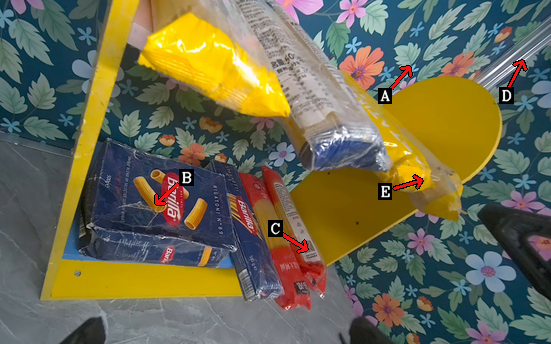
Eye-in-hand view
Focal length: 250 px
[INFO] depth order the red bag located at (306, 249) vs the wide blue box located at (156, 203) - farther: The red bag.
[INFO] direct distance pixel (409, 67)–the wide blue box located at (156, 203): 66.3 centimetres.
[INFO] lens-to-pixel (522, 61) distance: 76.5 centimetres.
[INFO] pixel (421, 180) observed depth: 27.6 centimetres.
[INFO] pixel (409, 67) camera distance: 69.3 centimetres.
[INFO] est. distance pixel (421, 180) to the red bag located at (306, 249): 28.4 centimetres.
